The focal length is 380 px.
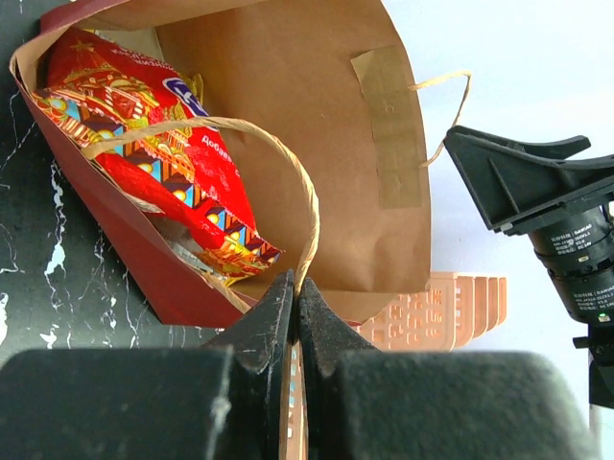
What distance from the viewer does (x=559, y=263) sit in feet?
1.029

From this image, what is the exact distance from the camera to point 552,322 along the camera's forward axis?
0.751 meters

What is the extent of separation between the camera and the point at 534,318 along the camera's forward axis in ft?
2.518

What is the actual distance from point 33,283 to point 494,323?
581 mm

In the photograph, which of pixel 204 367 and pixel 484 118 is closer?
pixel 204 367

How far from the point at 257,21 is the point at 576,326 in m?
0.797

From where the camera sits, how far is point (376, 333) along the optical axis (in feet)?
1.386

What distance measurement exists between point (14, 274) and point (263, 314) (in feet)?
1.020

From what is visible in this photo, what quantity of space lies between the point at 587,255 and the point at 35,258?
46.1 centimetres

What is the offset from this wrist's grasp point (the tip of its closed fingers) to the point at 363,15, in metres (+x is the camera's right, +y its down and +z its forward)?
(0.048, -0.177, 0.123)

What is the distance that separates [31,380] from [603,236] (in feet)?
1.231

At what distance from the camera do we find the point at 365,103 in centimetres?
31.8

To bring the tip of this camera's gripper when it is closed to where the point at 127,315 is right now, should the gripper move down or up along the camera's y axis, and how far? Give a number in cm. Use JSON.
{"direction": "down", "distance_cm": 6.7}

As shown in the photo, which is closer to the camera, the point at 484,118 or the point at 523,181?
the point at 523,181

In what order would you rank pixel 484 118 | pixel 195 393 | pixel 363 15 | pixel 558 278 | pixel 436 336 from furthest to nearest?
pixel 484 118 > pixel 436 336 > pixel 558 278 > pixel 363 15 > pixel 195 393

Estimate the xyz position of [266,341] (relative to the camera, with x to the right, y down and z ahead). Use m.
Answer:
(-0.007, 0.023, 0.079)

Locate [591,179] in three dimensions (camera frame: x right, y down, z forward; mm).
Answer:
(205, -37, 262)

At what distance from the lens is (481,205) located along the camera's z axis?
0.298 metres

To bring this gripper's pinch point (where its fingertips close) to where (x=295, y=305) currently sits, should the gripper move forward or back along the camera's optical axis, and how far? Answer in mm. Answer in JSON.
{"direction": "back", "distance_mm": 36}

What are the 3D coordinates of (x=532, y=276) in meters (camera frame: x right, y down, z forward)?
(0.486, 0.092, 0.778)

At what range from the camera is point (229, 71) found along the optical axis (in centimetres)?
36.0

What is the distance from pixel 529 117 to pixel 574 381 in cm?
55.2

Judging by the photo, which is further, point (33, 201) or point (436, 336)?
point (436, 336)

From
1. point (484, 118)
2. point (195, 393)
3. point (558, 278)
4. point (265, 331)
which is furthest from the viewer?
point (484, 118)

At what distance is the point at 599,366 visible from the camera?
31.2cm

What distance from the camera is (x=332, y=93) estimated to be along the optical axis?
0.326m

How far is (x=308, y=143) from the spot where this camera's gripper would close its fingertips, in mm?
229
